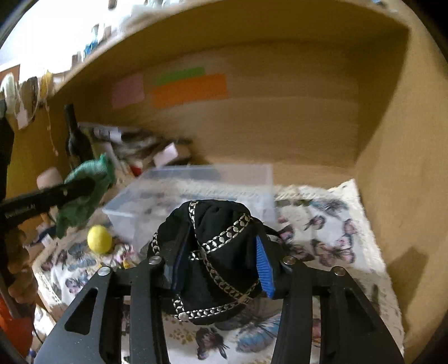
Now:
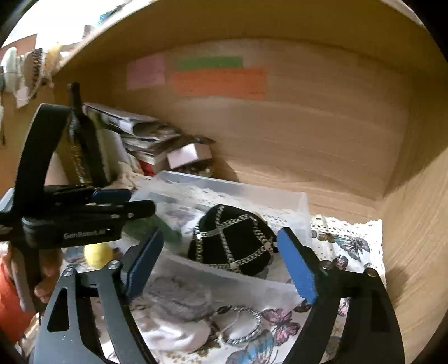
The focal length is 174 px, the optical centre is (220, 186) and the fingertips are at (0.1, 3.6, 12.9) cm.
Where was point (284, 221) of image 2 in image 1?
[259, 197]
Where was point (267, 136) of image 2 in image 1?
[235, 128]
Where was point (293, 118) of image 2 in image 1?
[255, 108]
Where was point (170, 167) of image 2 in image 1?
[156, 167]
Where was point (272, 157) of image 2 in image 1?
[242, 145]
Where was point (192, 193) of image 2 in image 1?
[177, 185]
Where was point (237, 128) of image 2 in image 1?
[208, 126]
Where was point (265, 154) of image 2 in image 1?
[235, 144]
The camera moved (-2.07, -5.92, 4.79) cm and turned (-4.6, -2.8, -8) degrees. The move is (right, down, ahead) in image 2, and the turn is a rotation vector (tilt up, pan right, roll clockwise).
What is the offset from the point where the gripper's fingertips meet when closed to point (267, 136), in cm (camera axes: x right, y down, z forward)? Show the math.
Match in image 1: (235, 128)
Lens distortion: small
With the camera's turn undone = (235, 128) rotated by (4.6, 2.8, 8) degrees = (253, 115)
Disparity in y = 115 - 136 = -21 px
Pixels from centre = 115 - 186 = -71 px
Depth = (focal length * move down - pixels from centre * move ahead) / disparity = (174 * (-5.92) - (-71) * 4.79) / (-21) = (-1030.08 - (-340.09)) / (-21) = -689.99 / (-21) = 32.9 cm
Right of the camera: about 9.4 cm
Down from the camera: about -10.0 cm
Offset = (right, down, depth) - fingertips = (9.4, -10.0, 32.9) - (0.1, 3.6, 12.9) = (9.3, -13.6, 20.0) cm
If I closed now, would that point be between the fingertips? no
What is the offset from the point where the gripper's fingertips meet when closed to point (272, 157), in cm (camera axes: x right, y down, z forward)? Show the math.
Match in image 1: (242, 145)
Lens distortion: small
With the camera's turn undone = (242, 145) rotated by (4.6, 2.8, 8) degrees = (258, 134)
Disparity in y = 134 - 157 = -23 px
Pixels from centre = 134 - 186 = -52 px
Depth = (focal length * move down - pixels from centre * move ahead) / disparity = (174 * (-5.92) - (-52) * 4.79) / (-23) = (-1030.08 - (-249.08)) / (-23) = -781 / (-23) = 34.0 cm
Right of the camera: about 10.5 cm
Down from the camera: about -5.9 cm
Offset = (right, down, depth) - fingertips = (10.5, -5.9, 34.0) - (0.1, 3.6, 12.9) = (10.4, -9.5, 21.1) cm
If I closed now, would that point be between the fingertips? no
